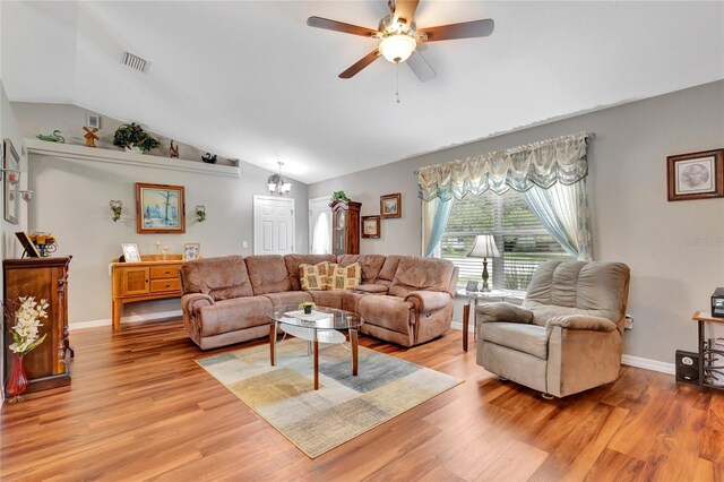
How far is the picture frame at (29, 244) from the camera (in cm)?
279.4
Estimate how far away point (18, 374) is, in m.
2.473
